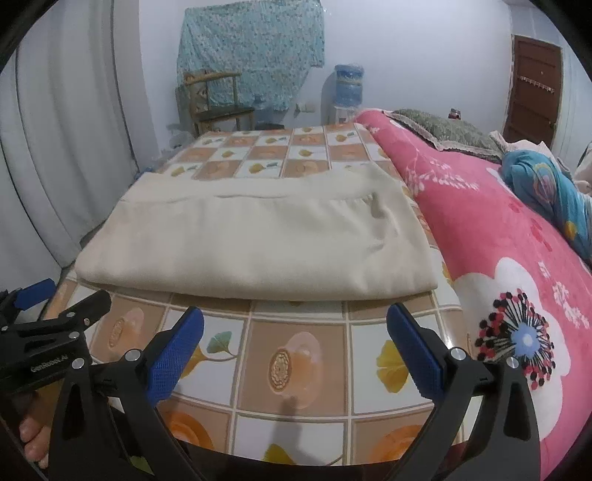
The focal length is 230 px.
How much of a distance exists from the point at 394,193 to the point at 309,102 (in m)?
1.977

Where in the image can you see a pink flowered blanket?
[499,259]

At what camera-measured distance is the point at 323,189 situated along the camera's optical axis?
12.55 inches

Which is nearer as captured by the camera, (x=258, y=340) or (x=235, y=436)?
(x=235, y=436)

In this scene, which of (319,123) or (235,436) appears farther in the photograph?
(319,123)

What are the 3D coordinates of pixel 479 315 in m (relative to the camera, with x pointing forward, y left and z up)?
(0.188, -0.216, -0.082)

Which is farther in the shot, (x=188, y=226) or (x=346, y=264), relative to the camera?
(x=188, y=226)

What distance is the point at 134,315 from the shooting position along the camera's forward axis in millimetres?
217

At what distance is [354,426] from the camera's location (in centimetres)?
13.9

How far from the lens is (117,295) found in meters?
0.235

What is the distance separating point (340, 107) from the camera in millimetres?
1674

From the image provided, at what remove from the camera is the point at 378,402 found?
15.3cm

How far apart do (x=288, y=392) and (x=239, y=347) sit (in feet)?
0.212

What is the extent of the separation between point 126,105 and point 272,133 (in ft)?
5.250

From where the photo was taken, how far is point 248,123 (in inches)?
67.66

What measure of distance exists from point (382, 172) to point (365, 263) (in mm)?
172

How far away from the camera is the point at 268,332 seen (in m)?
0.213

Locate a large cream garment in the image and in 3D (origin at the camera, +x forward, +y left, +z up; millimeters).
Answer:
[259, 244], at (243, 36, -1)

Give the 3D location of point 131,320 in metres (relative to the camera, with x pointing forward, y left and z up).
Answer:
(0.211, 0.193, -0.092)
